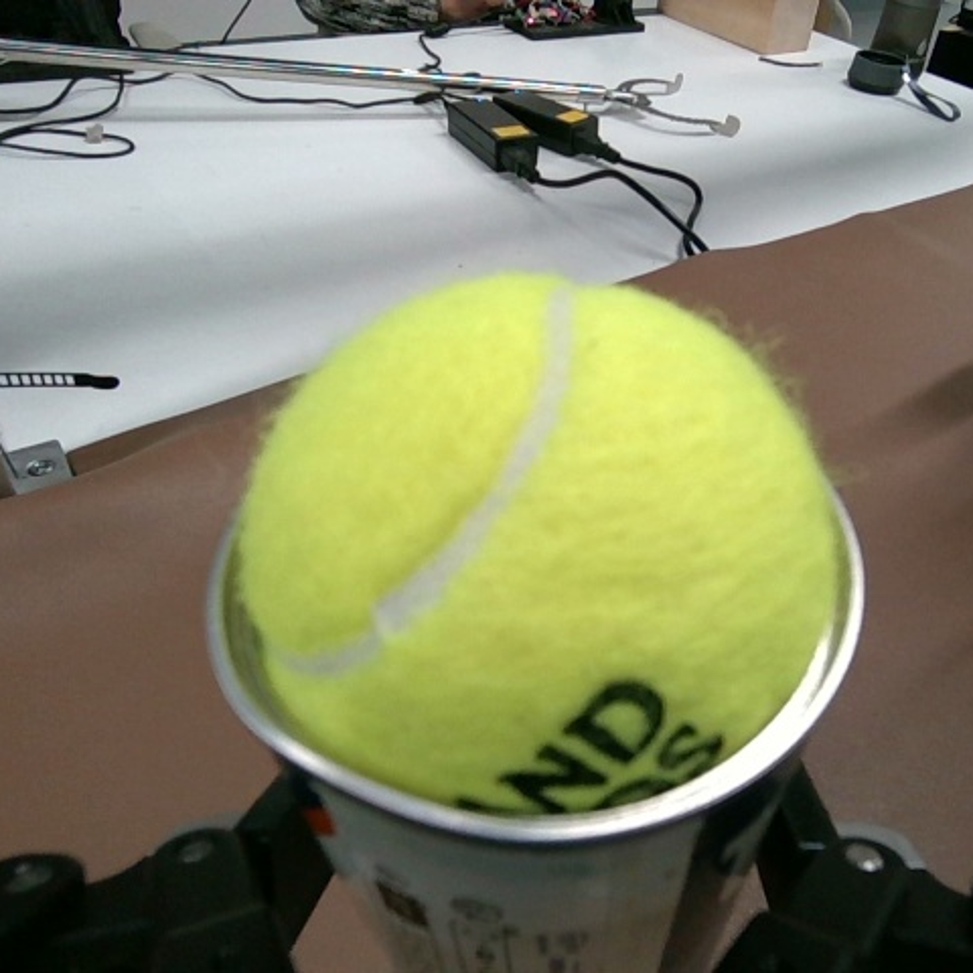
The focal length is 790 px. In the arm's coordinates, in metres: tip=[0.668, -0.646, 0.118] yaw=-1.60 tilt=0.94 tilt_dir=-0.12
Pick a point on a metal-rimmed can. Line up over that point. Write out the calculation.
Metal-rimmed can: pixel (621, 890)
Spot straight below the gripper: (553, 792)
Error right in the image ~ 0.006 m
Error up in the image ~ -0.043 m
Image right, in the arm's axes = (cos(yaw), sin(yaw)) = (cos(-1.60), sin(-1.60)) = (-0.029, -1.000)
Image up, in the arm's axes = (-sin(yaw), cos(yaw)) = (1.000, -0.029)
Move = error right * image right + error up * image up = 0.006 * (-0.029, -1.000) + (-0.043) * (1.000, -0.029) = (-0.043, -0.005) m
Goal = tip + move = (0.668, -0.646) + (-0.043, -0.005) = (0.625, -0.651) m
Length of the move = sqrt((-0.043)**2 + (-0.005)**2) = 0.043 m
Already lined up (within 0.02 m)? 0.043 >= 0.02, so no
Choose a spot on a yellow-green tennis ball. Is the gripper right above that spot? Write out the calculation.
Yellow-green tennis ball: pixel (536, 532)
Spot straight below the gripper: (553, 792)
Error right in the image ~ -0.006 m
Error up in the image ~ -0.025 m (measured parallel to the ground, though from here the point appears above the landing spot)
Image right, in the arm's axes = (cos(yaw), sin(yaw)) = (cos(-1.60), sin(-1.60)) = (-0.029, -1.000)
Image up, in the arm's axes = (-sin(yaw), cos(yaw)) = (1.000, -0.029)
Move = error right * image right + error up * image up = -0.006 * (-0.029, -1.000) + (-0.025) * (1.000, -0.029) = (-0.025, 0.007) m
Goal = tip + move = (0.668, -0.646) + (-0.025, 0.007) = (0.643, -0.639) m
Length of the move = sqrt((-0.025)**2 + 0.007**2) = 0.026 m
Lined up (within 0.02 m)? 0.026 >= 0.02, so no
